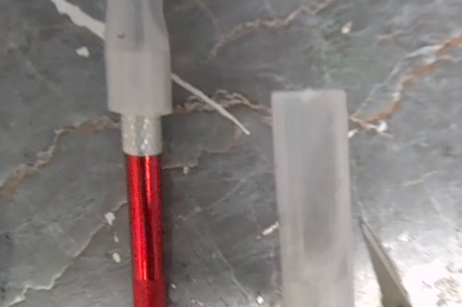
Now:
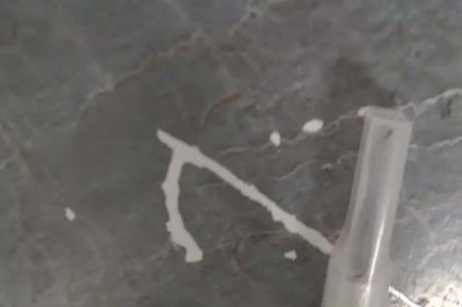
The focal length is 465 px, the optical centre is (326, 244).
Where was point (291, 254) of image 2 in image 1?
[83, 50]
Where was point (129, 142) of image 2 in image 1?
out of view
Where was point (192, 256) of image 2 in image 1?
out of view
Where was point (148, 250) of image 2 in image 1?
out of view
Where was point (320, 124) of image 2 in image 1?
out of view
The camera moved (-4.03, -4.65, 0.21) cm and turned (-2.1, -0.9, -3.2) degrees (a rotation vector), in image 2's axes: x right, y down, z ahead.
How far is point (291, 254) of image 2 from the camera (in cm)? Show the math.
Match in image 1: (83, 50)
Lens distortion: small, but non-square pixels can throw off triangulation
Depth by eye ~ 9.5 cm
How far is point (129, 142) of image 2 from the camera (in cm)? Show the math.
Match in image 1: out of view, so can't triangulate
Depth by eye ~ 8.6 cm
